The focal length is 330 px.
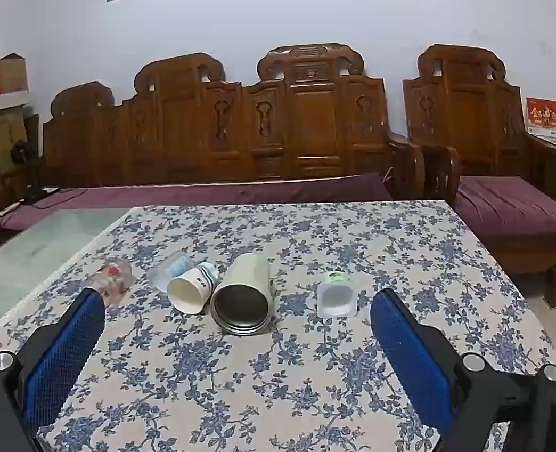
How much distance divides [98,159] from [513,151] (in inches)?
92.66

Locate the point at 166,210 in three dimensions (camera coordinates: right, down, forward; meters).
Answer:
(-0.344, -0.045, 0.979)

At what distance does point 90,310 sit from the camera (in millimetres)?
95

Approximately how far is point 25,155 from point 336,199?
72.70 inches

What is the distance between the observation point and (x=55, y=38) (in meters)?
1.543

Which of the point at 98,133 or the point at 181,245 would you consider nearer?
the point at 181,245

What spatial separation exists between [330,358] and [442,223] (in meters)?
0.522

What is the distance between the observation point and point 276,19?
141.1 centimetres

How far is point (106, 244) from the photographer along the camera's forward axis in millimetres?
775

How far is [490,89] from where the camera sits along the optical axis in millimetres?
1325

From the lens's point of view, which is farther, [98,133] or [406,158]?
[98,133]

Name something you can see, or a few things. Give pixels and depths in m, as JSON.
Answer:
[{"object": "tumbler", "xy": [243, 294], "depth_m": 0.492}]

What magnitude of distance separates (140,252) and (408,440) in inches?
26.60

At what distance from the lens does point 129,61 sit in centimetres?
157.6

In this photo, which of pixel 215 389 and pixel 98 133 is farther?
pixel 98 133

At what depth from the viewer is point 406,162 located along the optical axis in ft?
3.507

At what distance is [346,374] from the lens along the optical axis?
397mm

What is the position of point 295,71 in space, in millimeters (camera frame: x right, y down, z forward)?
(102, -748, 1481)
